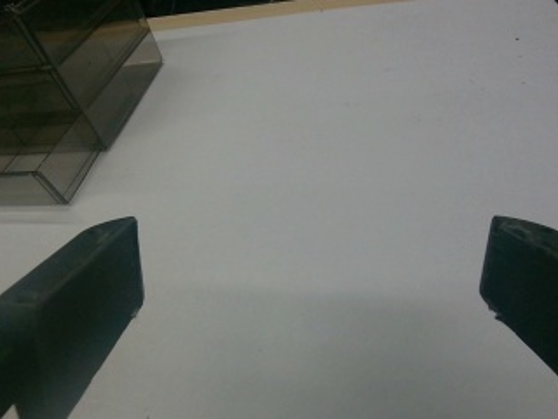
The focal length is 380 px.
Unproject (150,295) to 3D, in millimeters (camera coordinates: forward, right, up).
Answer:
(196, -66, -45)

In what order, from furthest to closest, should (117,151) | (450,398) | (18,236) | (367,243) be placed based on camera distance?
(117,151) > (18,236) > (367,243) > (450,398)

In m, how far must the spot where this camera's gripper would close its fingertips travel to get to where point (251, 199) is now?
0.120

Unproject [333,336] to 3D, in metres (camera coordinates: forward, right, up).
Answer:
(0.166, 0.024, -0.055)

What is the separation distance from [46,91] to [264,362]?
22.8 centimetres

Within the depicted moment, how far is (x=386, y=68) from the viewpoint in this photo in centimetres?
30.1

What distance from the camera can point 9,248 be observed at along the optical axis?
0.779 ft

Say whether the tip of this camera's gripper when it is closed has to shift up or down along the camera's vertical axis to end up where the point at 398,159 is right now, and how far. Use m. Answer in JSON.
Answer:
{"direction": "up", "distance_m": 0.037}

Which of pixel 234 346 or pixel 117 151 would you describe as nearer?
pixel 234 346

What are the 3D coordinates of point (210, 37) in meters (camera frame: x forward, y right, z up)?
(0.400, -0.073, 0.182)

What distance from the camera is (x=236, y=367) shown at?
0.164 m

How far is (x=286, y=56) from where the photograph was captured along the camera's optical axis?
0.342 metres

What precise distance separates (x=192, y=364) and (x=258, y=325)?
3.4 cm

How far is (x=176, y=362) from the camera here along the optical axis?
0.170 m

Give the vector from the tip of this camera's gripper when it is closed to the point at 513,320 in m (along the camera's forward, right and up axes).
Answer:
(-0.030, 0.043, -0.018)

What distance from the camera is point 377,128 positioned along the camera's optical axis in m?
0.255

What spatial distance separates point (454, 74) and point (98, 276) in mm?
290

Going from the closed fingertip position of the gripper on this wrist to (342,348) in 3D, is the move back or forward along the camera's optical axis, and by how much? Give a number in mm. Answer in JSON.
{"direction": "forward", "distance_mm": 49}

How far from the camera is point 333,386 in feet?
0.500

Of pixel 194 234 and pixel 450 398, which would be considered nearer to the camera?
pixel 450 398

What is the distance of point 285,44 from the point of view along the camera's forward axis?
1.181ft

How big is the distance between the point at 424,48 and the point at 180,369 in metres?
0.299

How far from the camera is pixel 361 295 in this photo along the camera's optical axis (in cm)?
17.7

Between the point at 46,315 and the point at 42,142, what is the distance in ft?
0.944

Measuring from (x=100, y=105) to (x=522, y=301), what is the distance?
290 mm

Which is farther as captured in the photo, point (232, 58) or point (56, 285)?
point (232, 58)

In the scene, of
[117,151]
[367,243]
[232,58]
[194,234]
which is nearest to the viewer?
[367,243]
